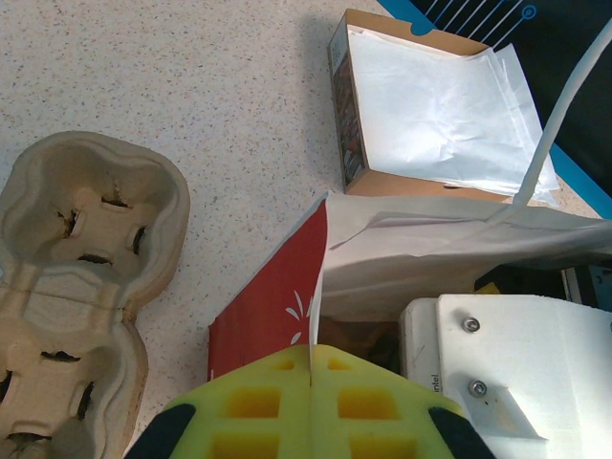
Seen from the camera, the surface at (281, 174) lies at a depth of 39 cm.
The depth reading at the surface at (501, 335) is 12 cm.
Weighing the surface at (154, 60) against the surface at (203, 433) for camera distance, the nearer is the surface at (203, 433).
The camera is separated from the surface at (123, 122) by 35 cm.
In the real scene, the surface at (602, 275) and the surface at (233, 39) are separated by 42 cm, point to point.
